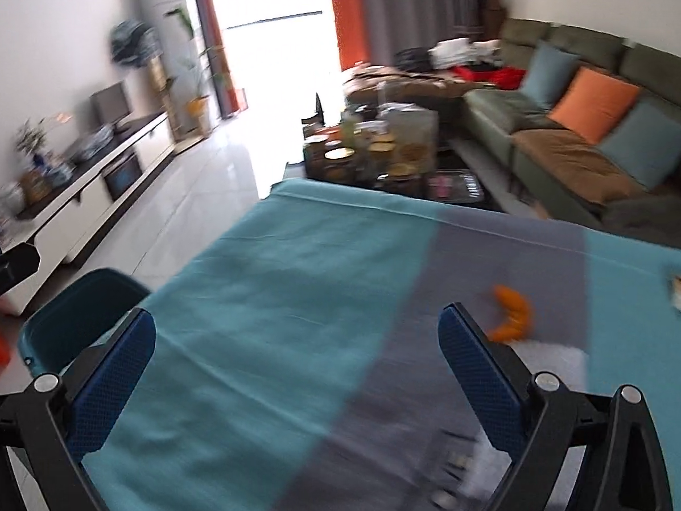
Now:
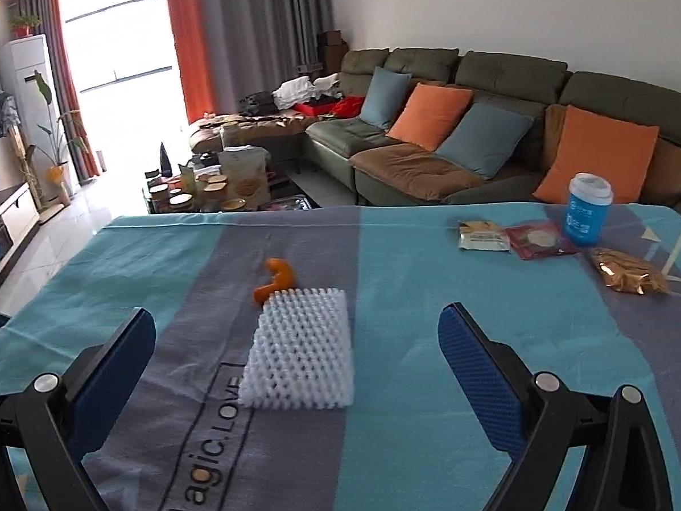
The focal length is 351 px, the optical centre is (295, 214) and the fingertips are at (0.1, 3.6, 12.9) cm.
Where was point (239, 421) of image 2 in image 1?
out of view
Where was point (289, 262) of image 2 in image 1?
[518, 293]
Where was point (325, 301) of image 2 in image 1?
[564, 364]
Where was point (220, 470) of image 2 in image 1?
out of view
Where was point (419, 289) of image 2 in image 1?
[642, 358]
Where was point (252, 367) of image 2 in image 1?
[486, 446]
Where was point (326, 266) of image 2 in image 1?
[558, 309]
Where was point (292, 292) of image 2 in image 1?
[530, 344]
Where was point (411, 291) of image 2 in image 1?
[635, 360]
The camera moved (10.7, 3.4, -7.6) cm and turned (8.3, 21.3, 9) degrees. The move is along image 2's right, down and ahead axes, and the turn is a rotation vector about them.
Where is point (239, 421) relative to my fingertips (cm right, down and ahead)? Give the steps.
Same point in image 1: out of view, so can't triangulate
Depth by eye: about 20.6 cm
Right of the camera: about -3.8 cm
Down from the camera: about 14.0 cm
Offset = (right, down, depth) - fingertips = (-3.8, 14.0, 20.6) - (0.1, 3.6, 12.9) = (-3.9, 10.4, 7.7) cm
Is that point where the fingertips would close? no
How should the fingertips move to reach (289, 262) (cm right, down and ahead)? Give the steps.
Same point in image 1: (518, 293)
Lens distortion: too large to triangulate
Depth by eye: about 37.3 cm
Right of the camera = (x - centre x) * depth / focal length = (289 - 295) * 37.3 / 351 = -0.6 cm
Down from the camera = (y - centre y) * depth / focal length = (262 - 214) * 37.3 / 351 = 5.1 cm
Offset = (right, down, depth) - fingertips = (-0.6, 5.1, 37.3) - (0.1, 3.6, 12.9) = (-0.7, 1.5, 24.4) cm
Is that point where the fingertips would close? no
